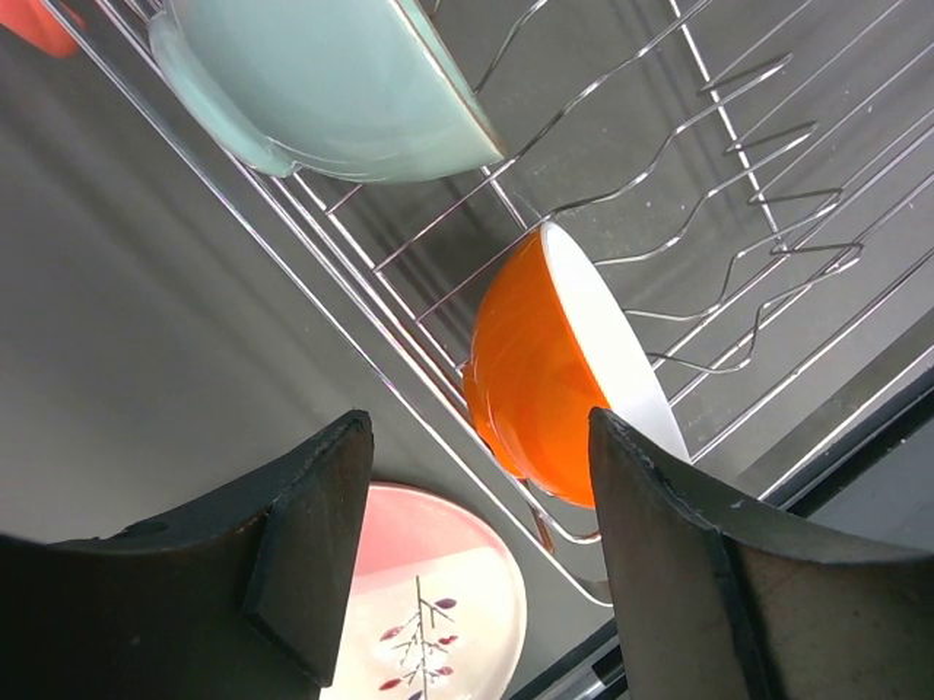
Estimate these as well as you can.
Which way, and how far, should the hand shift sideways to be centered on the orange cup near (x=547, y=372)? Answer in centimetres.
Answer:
right by 2.3 centimetres
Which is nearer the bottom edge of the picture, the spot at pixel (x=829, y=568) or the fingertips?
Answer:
the spot at pixel (x=829, y=568)
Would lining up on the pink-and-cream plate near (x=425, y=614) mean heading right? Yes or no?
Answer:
no
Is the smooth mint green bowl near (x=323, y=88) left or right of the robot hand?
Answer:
left
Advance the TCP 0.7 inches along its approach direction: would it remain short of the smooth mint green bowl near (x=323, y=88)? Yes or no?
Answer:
yes
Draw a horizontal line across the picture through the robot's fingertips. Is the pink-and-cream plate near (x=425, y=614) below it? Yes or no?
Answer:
yes
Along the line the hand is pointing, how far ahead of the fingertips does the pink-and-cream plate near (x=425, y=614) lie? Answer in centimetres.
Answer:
1.0 centimetres
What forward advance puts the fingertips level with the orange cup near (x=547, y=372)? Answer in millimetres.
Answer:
33 millimetres
